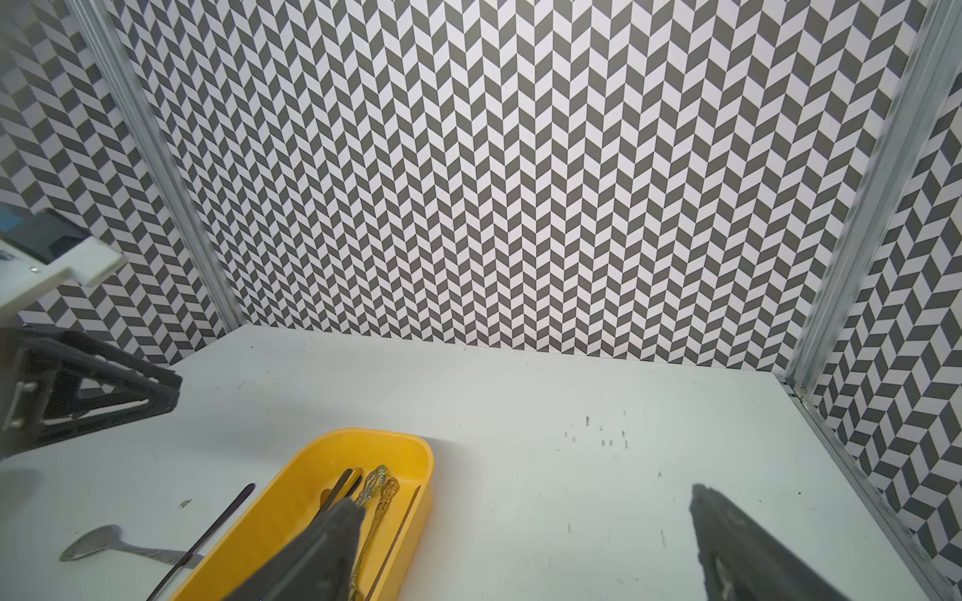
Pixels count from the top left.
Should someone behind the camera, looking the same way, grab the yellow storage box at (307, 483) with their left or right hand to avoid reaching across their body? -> left
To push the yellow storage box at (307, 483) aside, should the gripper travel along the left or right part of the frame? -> left
